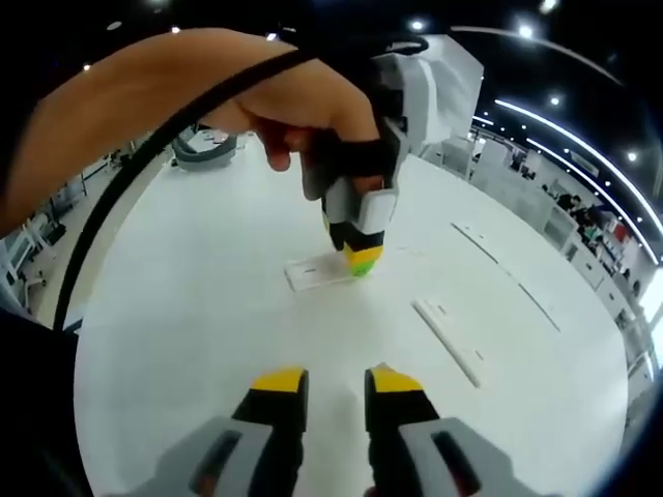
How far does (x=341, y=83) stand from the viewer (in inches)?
3.08

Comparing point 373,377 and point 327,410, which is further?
point 327,410

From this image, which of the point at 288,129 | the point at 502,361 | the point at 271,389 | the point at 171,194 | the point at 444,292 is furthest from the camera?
the point at 171,194

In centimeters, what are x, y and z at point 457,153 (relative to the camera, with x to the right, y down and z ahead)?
(138.7, -124.0, 193.9)

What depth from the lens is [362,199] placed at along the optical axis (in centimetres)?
12.2

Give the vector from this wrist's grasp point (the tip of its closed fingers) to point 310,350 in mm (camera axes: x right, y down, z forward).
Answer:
(-29, 10, 28)

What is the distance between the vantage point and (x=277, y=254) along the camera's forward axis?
0.235 m

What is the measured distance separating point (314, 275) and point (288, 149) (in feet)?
0.418

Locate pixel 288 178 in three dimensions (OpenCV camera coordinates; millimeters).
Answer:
(-95, -180, 428)

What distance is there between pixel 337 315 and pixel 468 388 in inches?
5.42

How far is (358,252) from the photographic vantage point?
0.555ft

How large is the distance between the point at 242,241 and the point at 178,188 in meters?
0.256

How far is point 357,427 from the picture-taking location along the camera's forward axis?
11.4 centimetres

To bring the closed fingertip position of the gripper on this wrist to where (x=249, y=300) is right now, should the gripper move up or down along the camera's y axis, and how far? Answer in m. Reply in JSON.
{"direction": "up", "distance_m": 0.023}

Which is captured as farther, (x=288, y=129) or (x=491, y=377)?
(x=491, y=377)

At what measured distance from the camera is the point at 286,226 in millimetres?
281

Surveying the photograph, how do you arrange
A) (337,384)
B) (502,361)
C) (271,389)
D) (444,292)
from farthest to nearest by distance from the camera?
1. (444,292)
2. (502,361)
3. (337,384)
4. (271,389)

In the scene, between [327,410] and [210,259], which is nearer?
[327,410]

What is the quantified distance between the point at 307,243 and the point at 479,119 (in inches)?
259.09

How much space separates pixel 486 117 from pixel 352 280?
652.1 centimetres

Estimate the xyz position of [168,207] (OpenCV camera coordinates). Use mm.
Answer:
(-278, -95, 281)

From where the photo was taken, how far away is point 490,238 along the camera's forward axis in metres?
0.389

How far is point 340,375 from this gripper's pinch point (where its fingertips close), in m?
0.030

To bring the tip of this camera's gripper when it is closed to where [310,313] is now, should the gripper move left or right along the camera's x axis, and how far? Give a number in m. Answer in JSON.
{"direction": "left", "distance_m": 0.031}

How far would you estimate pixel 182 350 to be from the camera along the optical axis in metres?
0.129

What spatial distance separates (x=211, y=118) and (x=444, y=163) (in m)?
2.684

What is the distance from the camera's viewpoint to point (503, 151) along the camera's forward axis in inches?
55.87
